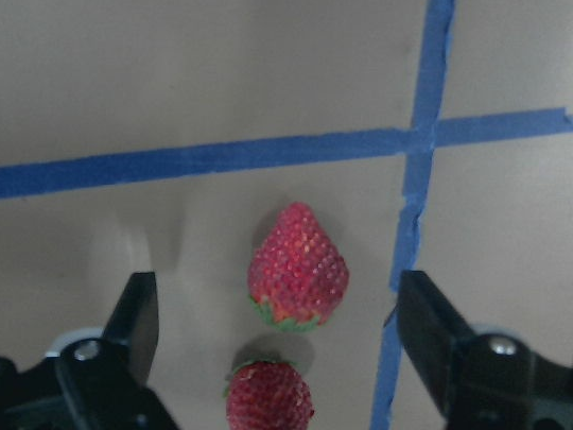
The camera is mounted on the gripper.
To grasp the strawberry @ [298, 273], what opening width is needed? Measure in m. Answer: Probably around 0.031 metres.
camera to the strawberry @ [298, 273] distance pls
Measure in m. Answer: Roughly 0.146 metres from the viewpoint.
